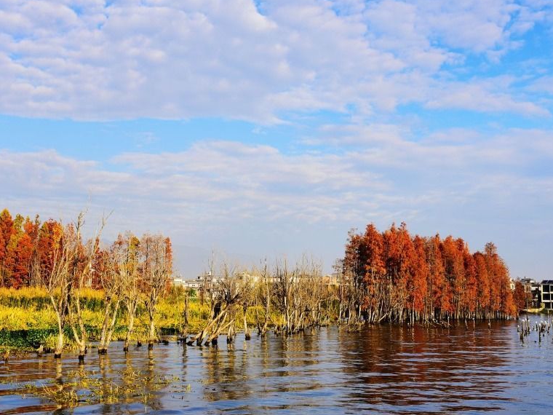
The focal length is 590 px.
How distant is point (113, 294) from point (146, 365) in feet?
15.0

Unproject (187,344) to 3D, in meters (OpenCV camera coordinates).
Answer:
(-6.60, 10.16, 43.46)

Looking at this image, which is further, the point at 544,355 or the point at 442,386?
the point at 544,355

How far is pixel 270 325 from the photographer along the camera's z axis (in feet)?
235

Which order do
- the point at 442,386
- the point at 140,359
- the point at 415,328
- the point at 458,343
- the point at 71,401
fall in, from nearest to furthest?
the point at 71,401
the point at 442,386
the point at 140,359
the point at 458,343
the point at 415,328

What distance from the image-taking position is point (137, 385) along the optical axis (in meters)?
25.2

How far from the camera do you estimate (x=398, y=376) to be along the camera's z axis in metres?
31.9

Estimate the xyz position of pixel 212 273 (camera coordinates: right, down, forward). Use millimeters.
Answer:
(-4853, 4978, 44341)

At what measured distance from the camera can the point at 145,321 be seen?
58394mm

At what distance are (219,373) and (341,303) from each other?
47712mm

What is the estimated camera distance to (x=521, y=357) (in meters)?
44.1

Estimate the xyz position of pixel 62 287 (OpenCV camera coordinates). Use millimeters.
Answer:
(-10957, 4087, 30010)

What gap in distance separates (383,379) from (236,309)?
17709 mm

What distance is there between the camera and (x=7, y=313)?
51107 mm

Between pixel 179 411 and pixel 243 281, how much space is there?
23.2 metres

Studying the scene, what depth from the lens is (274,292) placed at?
60189mm

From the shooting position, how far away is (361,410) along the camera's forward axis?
22.3m

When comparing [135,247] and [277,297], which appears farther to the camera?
[277,297]

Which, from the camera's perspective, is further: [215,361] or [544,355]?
[544,355]

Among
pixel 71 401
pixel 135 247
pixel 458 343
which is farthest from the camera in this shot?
pixel 458 343

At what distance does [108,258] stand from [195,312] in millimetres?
33237

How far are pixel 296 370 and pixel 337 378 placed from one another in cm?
339

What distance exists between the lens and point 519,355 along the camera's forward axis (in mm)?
45160
